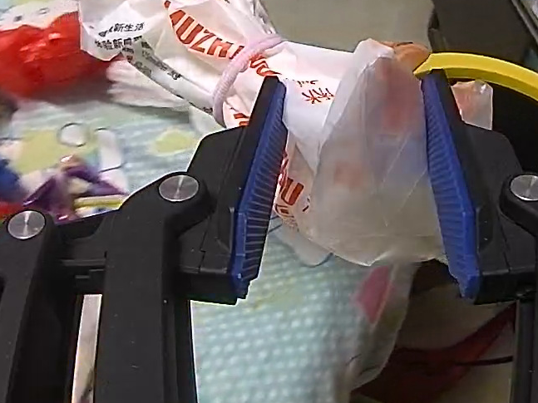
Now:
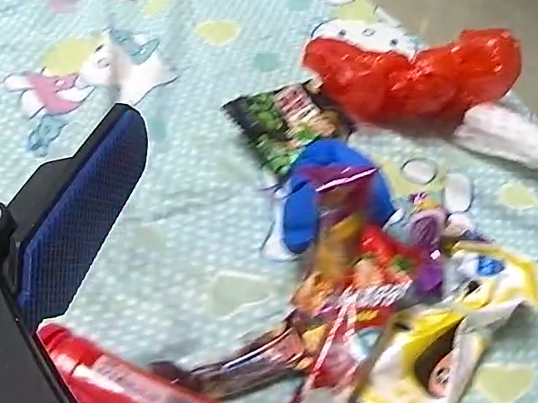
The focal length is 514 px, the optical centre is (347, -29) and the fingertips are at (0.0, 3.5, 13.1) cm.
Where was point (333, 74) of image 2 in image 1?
out of view
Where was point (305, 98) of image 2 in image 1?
out of view
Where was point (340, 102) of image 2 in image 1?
out of view
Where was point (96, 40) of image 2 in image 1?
out of view
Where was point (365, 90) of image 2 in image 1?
[5, 69]
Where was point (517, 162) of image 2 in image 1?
[167, 108]
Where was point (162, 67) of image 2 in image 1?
out of view
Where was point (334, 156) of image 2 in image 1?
out of view
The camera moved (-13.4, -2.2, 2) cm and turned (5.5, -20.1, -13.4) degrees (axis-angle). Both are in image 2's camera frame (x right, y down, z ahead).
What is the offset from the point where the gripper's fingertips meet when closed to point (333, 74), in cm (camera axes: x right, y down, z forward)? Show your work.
Same point in image 1: out of view, so can't triangulate
Estimated depth ≈ 30.6 cm
Right of the camera = (x - centre x) * depth / focal length = (333 - 347) * 30.6 / 514 = -0.8 cm
Down from the camera = (y - centre y) * depth / focal length = (74 - (-29)) * 30.6 / 514 = 6.1 cm
From the fingertips = (right, down, depth) - fingertips = (-0.8, 6.1, 30.6) - (0.0, 3.5, 13.1) = (-0.8, 2.6, 17.5) cm
Is that point where the fingertips would close? no
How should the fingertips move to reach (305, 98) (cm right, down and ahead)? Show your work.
Same point in image 1: out of view, so can't triangulate
Estimated depth ≈ 30.7 cm
Right of the camera ≈ -2.6 cm
Down from the camera ≈ 7.8 cm
From the fingertips = (right, down, depth) - fingertips = (-2.6, 7.8, 30.7) - (0.0, 3.5, 13.1) = (-2.6, 4.3, 17.6) cm
Is that point where the fingertips would close? no
